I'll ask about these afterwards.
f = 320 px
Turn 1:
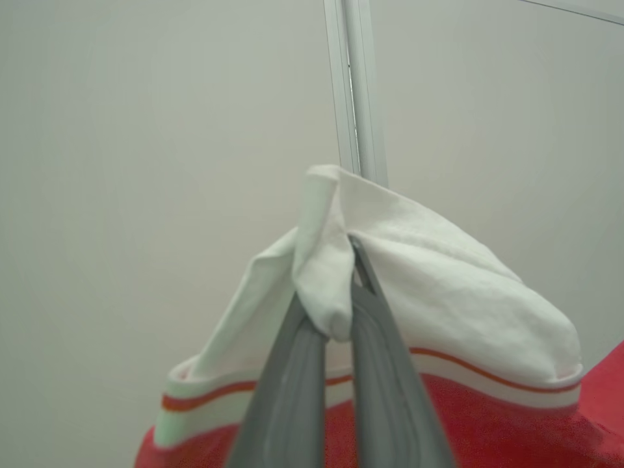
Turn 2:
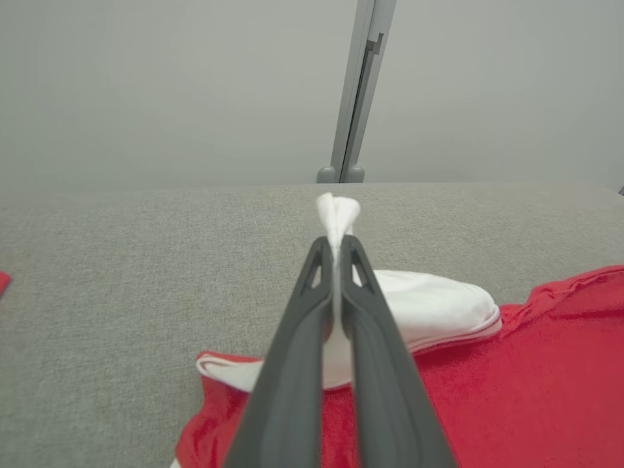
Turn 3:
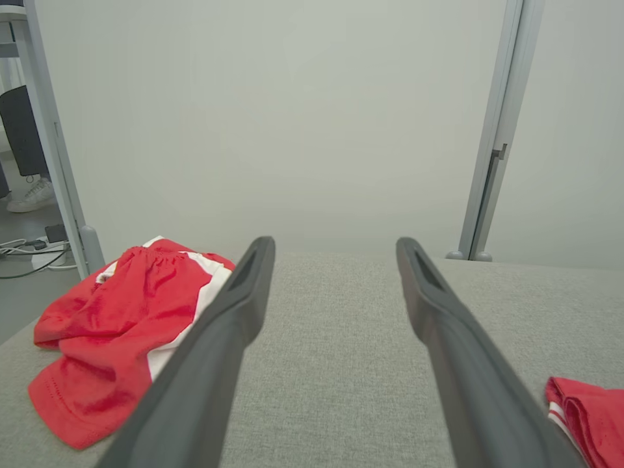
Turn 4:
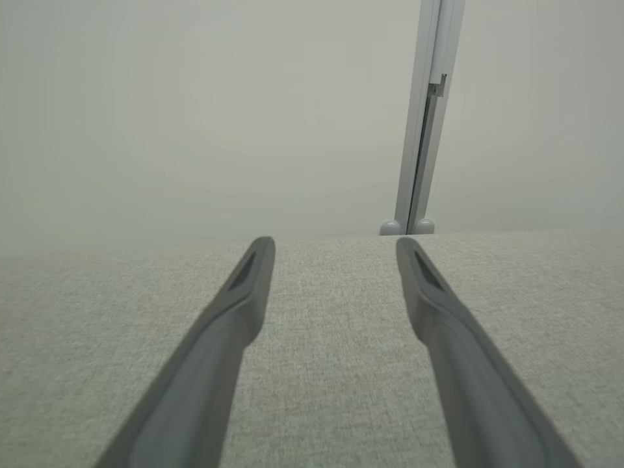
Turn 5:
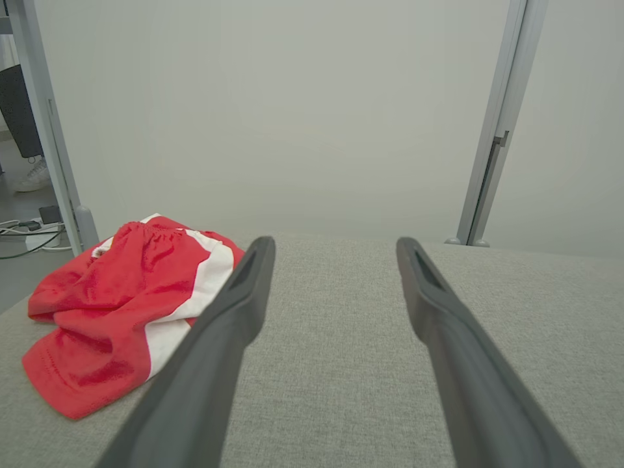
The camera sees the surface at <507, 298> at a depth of 32.7 cm.
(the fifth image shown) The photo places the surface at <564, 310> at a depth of 30.6 cm.
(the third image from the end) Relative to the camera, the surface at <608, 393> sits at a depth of 22.2 cm.
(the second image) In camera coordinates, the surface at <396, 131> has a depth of 65.6 cm.
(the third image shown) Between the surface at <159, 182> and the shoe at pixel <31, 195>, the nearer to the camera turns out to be the surface at <159, 182>.
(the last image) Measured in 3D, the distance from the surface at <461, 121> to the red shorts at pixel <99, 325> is 67.5 cm.
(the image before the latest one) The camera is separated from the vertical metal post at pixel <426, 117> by 52.7 cm.
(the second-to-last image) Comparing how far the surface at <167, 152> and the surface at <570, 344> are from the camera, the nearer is the surface at <570, 344>.
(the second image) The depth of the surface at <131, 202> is 31.7 cm.
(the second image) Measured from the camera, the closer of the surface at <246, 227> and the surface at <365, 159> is the surface at <246, 227>.
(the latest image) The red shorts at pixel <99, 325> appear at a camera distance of 25.4 cm.
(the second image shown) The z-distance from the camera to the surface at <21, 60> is 45.7 cm.
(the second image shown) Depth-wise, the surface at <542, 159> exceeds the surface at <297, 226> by 48.8 cm.
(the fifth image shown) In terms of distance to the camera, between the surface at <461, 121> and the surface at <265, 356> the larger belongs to the surface at <461, 121>.
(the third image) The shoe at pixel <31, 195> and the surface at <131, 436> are 224.6 cm apart.
